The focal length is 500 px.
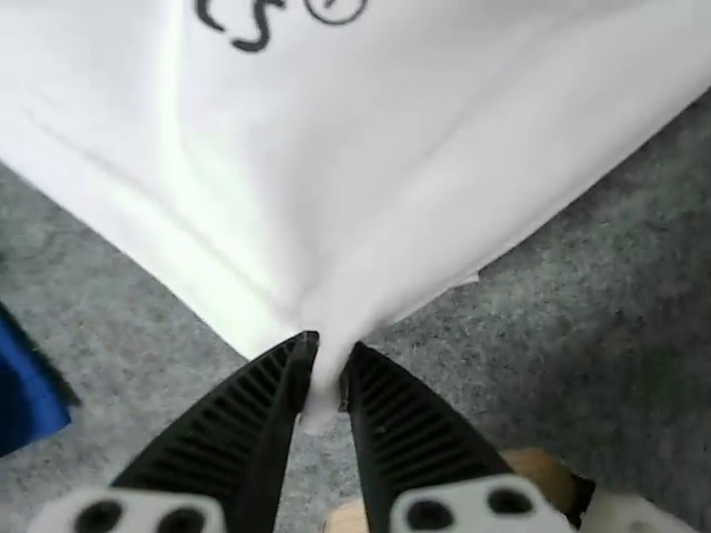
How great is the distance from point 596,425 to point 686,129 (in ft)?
0.289

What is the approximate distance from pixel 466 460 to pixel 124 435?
0.382 feet

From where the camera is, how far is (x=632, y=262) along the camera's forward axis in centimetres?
13.6

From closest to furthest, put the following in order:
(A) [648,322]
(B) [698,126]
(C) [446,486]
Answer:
(C) [446,486] < (B) [698,126] < (A) [648,322]

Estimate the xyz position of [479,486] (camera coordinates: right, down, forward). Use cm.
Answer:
(2.1, 3.5, 7.8)

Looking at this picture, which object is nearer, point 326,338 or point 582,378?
point 326,338

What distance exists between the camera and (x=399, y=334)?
14.6 centimetres

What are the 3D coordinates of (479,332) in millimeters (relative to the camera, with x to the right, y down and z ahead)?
(39, 21, 145)

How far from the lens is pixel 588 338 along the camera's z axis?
0.476 feet

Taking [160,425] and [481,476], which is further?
[160,425]

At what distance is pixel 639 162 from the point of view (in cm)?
12.6

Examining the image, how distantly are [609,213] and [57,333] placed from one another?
15.8cm

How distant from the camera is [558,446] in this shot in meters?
0.157

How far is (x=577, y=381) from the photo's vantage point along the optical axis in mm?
149

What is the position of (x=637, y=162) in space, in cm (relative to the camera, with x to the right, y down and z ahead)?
(7.3, -2.4, 12.6)

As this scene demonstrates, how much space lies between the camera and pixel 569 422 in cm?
15.4

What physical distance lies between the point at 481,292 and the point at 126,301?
0.101 meters

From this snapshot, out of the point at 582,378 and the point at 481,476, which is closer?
the point at 481,476

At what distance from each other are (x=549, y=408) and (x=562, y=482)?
2.9 centimetres

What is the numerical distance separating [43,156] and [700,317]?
182mm

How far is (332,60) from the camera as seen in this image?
116 mm

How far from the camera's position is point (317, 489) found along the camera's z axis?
15.5cm

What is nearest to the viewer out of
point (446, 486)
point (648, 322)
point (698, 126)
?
point (446, 486)
